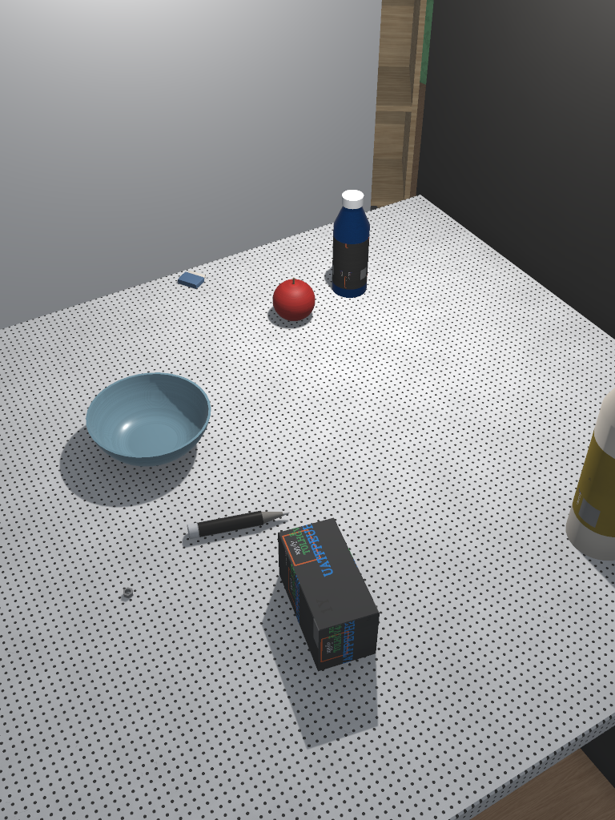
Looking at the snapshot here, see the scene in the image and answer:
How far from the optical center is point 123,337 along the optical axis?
128.7 centimetres

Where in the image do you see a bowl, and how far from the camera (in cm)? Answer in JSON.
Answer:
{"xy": [149, 418], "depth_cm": 115.9}

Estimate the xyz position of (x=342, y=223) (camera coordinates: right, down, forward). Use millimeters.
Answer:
(48, -259, 1282)

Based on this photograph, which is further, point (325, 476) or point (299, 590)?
point (325, 476)

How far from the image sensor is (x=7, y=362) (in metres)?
1.248

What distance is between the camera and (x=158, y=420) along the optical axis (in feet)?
3.797

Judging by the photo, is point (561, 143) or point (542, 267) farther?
point (542, 267)

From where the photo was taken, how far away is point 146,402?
1162mm

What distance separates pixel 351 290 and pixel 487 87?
0.351 m

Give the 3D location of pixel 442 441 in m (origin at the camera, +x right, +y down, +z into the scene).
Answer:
(0.167, 0.039, 1.138)

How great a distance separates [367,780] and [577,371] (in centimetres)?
64.1

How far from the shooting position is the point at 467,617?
951 millimetres

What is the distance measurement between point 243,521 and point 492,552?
276 mm

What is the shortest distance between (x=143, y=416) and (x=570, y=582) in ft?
1.791

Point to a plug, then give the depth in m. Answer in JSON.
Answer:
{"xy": [191, 279], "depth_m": 1.374}

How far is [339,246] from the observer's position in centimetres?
130.3

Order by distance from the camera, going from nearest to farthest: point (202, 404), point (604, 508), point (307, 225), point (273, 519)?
point (604, 508) → point (273, 519) → point (202, 404) → point (307, 225)

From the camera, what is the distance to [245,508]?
1.058 metres

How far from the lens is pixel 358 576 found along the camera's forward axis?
0.901 metres
